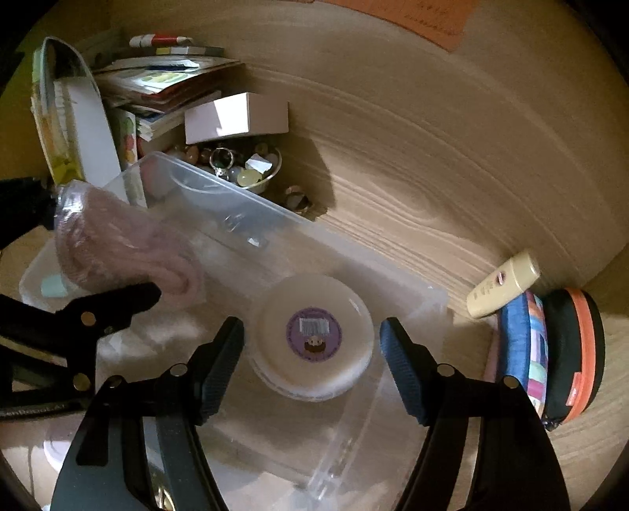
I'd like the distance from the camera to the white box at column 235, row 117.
15.3 cm.

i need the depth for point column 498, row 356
18.4 cm.

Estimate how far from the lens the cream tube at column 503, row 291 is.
19.2 cm.

